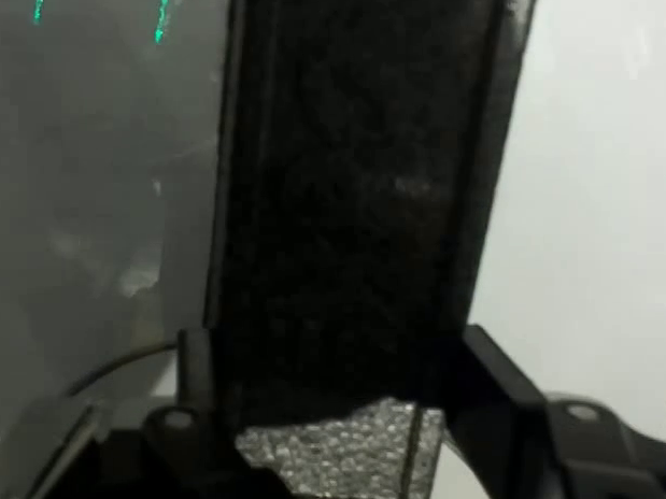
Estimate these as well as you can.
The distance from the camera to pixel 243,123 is 149 mm.
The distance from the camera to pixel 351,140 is 151 mm.
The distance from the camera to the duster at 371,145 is 151 mm.
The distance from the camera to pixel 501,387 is 143 mm.
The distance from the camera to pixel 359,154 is 151 mm.
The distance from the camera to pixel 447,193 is 156 mm.
